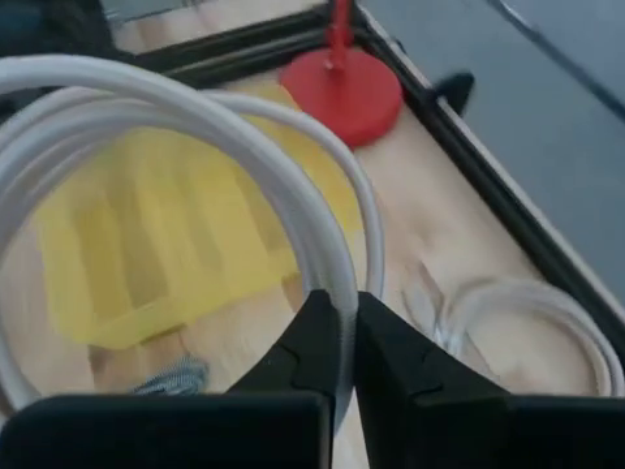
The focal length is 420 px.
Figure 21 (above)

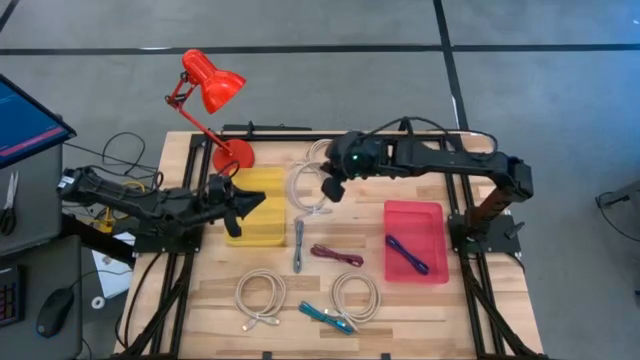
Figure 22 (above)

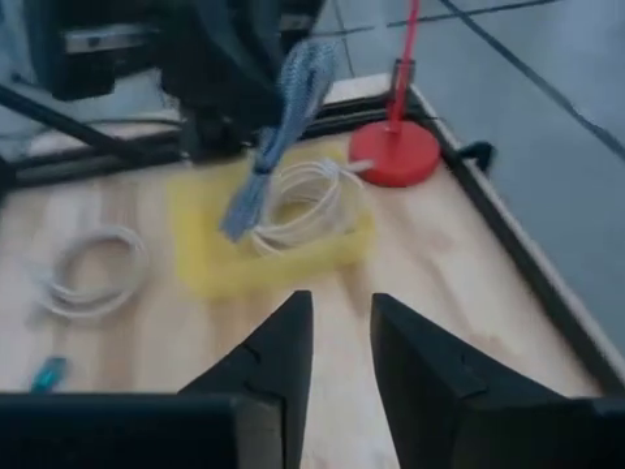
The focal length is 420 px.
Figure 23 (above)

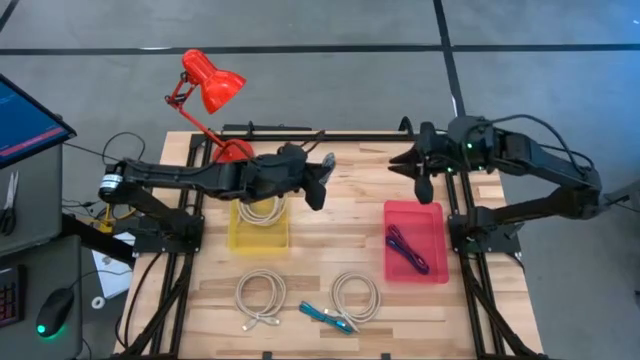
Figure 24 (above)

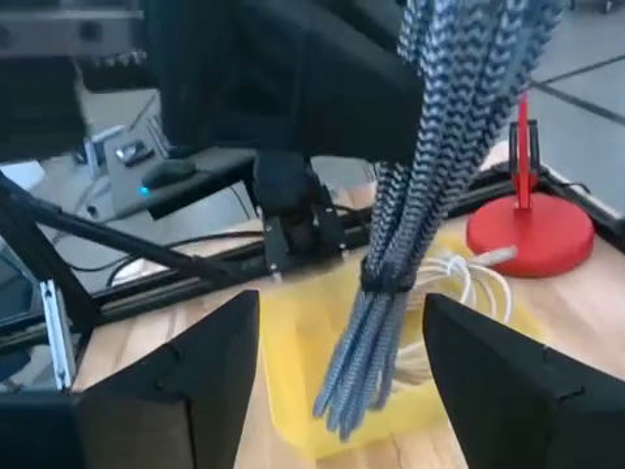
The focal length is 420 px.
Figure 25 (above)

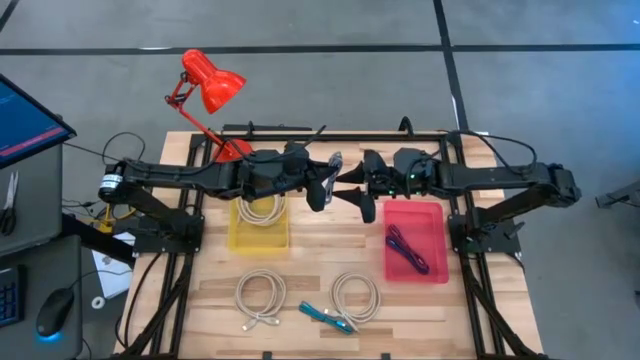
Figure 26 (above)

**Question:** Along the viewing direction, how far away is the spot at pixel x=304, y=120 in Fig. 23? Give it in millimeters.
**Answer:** The range from the camera to the spot at pixel x=304, y=120 in Fig. 23 is 235 millimeters.

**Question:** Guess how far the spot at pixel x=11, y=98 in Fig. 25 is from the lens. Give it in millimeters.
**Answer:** Relative to the camera, the spot at pixel x=11, y=98 in Fig. 25 sits at a depth of 106 millimeters.

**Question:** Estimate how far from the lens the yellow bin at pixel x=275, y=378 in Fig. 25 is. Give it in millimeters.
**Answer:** The photo places the yellow bin at pixel x=275, y=378 in Fig. 25 at a depth of 495 millimeters.

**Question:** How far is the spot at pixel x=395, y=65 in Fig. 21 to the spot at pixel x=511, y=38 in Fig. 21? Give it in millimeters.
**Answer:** Going straight from the spot at pixel x=395, y=65 in Fig. 21 to the spot at pixel x=511, y=38 in Fig. 21 covers 1904 millimeters.

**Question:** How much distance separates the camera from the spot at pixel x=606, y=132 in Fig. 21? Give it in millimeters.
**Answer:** The spot at pixel x=606, y=132 in Fig. 21 has a depth from the camera of 1731 millimeters.

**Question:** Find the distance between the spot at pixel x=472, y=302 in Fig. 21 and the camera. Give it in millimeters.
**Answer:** The z-distance from the camera to the spot at pixel x=472, y=302 in Fig. 21 is 383 millimeters.

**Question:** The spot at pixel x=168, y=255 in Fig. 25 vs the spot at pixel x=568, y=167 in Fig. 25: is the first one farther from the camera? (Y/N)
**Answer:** N.

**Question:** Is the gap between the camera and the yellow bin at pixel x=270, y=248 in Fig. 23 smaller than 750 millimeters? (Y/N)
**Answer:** Y.

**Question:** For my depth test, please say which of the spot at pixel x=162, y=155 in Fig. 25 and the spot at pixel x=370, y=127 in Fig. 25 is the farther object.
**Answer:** Between the spot at pixel x=162, y=155 in Fig. 25 and the spot at pixel x=370, y=127 in Fig. 25, the one lying at greater depth is the spot at pixel x=162, y=155 in Fig. 25.

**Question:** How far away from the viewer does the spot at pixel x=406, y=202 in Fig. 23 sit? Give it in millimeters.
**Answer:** The camera is separated from the spot at pixel x=406, y=202 in Fig. 23 by 652 millimeters.

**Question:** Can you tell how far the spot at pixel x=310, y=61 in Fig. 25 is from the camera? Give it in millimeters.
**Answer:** The distance from the camera to the spot at pixel x=310, y=61 in Fig. 25 is 91 millimeters.

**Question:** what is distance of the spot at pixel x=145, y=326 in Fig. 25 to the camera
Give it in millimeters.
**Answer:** From where the picture was taken, the spot at pixel x=145, y=326 in Fig. 25 is about 636 millimeters away.

